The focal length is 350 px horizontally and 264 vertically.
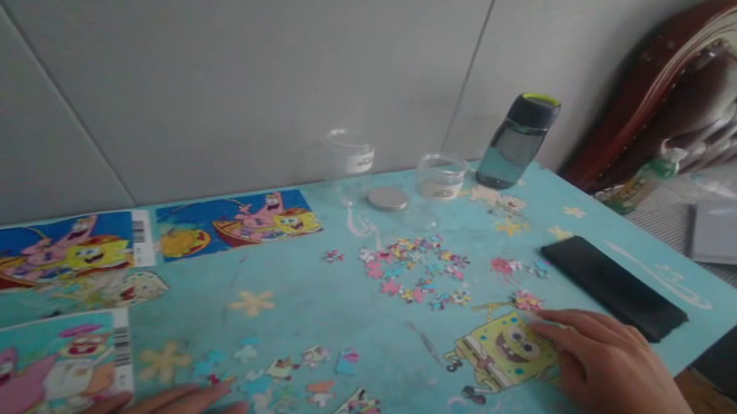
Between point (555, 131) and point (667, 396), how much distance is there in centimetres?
56.1

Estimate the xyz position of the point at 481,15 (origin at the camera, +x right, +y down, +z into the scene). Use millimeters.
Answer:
(123, -275, 364)

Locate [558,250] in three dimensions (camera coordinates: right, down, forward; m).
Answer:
(0.237, 0.072, 0.395)

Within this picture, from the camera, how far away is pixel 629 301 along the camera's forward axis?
334mm

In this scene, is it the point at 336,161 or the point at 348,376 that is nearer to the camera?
the point at 348,376

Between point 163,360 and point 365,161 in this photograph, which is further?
point 365,161

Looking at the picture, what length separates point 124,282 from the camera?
33.3cm

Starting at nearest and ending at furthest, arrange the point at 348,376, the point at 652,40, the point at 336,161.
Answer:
the point at 348,376, the point at 336,161, the point at 652,40

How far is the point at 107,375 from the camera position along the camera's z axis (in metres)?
0.265

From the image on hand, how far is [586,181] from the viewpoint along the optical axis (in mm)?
718

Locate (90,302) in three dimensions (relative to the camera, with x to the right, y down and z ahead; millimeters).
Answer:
(-217, 102, 317)

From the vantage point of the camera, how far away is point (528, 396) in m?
0.256

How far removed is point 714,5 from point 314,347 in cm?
75.8

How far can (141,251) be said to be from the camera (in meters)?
0.362

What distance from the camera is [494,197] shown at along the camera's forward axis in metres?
0.486

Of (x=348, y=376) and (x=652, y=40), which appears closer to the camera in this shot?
(x=348, y=376)

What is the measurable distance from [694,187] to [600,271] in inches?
33.43

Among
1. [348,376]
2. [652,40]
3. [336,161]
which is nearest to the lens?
[348,376]

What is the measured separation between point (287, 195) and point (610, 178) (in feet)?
2.342

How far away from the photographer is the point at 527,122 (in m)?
0.424

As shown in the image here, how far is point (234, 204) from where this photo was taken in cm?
43.2

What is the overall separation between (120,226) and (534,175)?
0.551m

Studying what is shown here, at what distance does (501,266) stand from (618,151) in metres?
0.516
